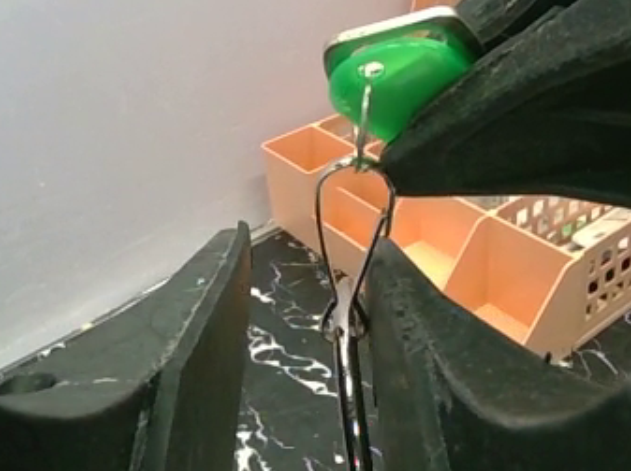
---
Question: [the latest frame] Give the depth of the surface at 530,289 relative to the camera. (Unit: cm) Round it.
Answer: 56 cm.

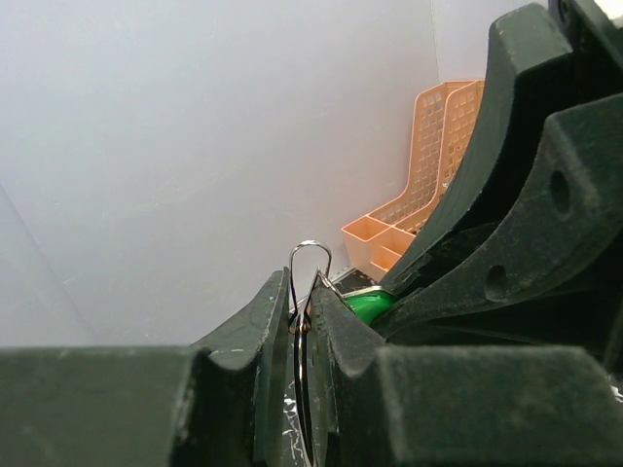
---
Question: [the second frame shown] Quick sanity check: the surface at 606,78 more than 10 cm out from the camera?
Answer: No.

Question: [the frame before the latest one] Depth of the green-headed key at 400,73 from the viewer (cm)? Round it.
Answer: 11 cm.

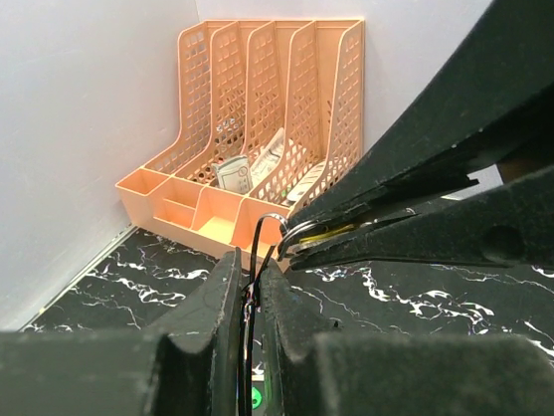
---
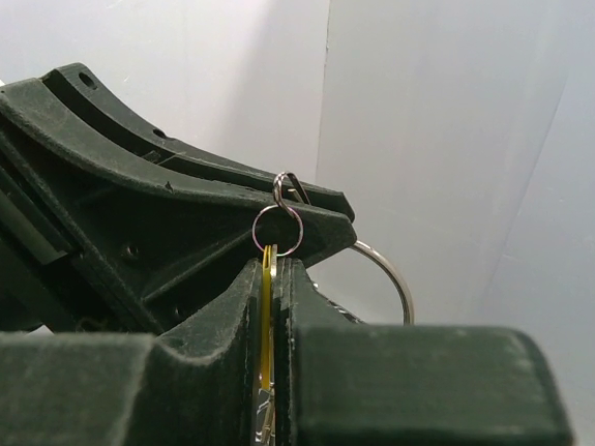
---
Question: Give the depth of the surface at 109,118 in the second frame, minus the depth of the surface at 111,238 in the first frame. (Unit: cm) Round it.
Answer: -14 cm.

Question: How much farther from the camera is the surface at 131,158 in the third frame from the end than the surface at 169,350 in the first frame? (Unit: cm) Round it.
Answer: 47 cm.

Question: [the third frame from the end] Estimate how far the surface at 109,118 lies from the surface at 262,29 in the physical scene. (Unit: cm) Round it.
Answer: 27 cm.

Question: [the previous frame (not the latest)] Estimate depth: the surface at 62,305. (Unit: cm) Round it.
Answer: 57 cm.

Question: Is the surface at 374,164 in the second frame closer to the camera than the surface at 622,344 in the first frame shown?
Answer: No.

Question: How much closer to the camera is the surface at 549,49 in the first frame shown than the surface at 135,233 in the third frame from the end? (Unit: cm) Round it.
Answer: 49 cm.

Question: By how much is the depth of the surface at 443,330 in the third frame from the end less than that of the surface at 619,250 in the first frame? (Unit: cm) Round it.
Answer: 43 cm.

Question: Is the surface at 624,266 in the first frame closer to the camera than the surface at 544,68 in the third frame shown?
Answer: No.

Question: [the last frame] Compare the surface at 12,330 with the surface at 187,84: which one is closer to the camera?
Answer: The surface at 12,330.

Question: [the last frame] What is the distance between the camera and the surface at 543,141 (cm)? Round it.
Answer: 56 cm.

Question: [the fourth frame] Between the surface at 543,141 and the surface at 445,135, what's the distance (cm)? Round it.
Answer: 15 cm.

